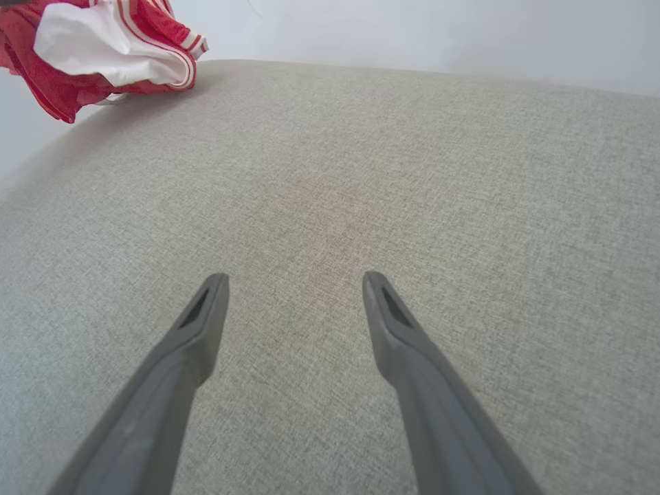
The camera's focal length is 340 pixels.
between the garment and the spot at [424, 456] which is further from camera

the garment

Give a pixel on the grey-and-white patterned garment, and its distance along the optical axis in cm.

no grey-and-white patterned garment visible

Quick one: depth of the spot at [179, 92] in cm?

36 centimetres

